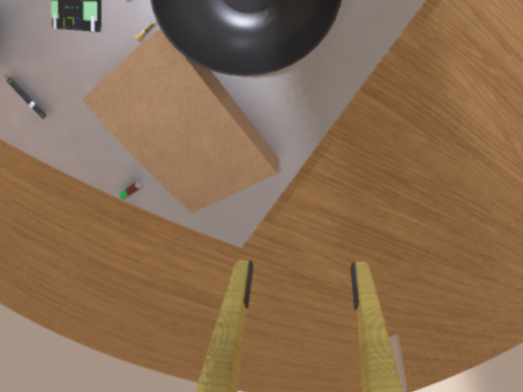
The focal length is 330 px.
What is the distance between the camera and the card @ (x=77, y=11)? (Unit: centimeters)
About 33.1 centimeters.
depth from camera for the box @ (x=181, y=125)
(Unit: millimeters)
About 401 millimeters.
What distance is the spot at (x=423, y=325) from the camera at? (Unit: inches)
About 89.4 inches.
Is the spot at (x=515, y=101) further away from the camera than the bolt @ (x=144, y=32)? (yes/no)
Yes.
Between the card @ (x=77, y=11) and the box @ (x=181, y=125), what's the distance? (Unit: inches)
About 8.6 inches.
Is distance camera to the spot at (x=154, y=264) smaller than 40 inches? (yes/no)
No.
